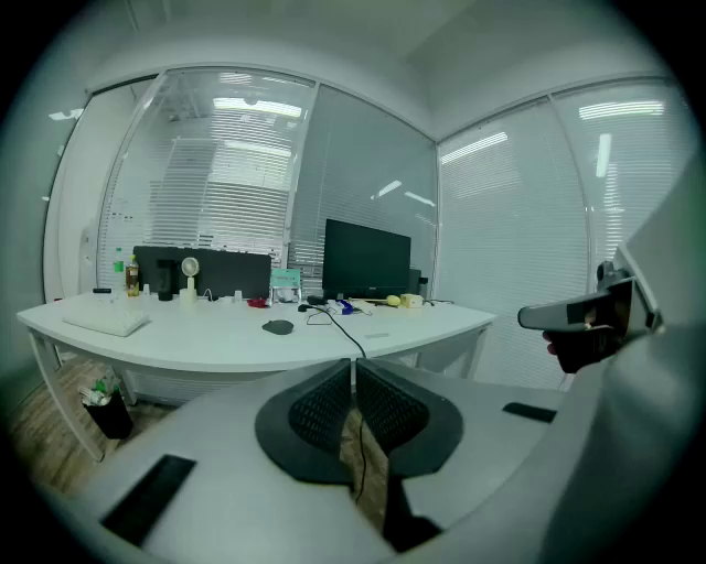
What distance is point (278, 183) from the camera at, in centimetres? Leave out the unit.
82.9
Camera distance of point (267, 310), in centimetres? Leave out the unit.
69.5
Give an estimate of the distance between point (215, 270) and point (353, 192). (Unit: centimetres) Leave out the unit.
93.6
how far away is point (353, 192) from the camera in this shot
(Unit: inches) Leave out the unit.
40.7
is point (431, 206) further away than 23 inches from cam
Yes.
